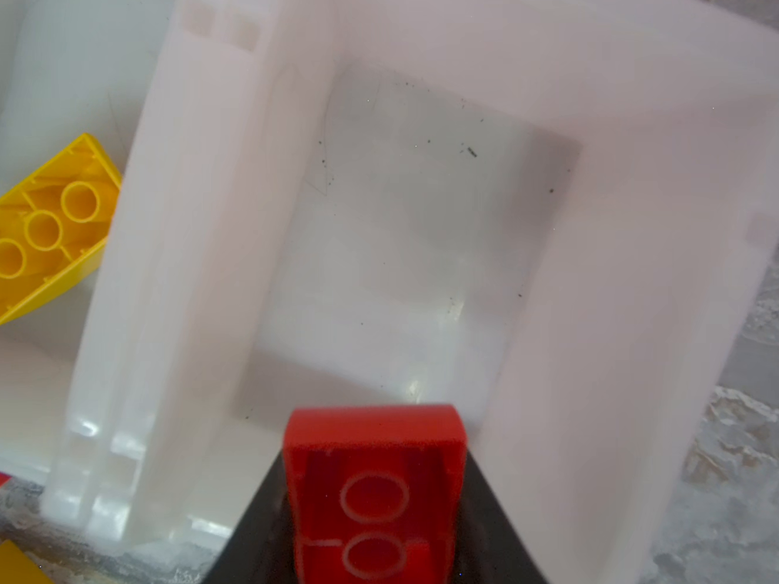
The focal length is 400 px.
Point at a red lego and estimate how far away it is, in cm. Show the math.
Pixel: (373, 463)
Edge pixels: (288, 501), (458, 501)
Apparent size = 458 - 288 = 170 px
Physical size: about 3.1 cm
Depth = focal length * physical size / apparent size = 400 * 3.1 / 170 = 7.3 cm
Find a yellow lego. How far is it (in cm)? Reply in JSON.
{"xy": [20, 254], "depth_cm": 13.8}
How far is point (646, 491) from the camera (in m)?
0.086
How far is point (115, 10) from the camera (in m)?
0.151
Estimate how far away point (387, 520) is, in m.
0.072
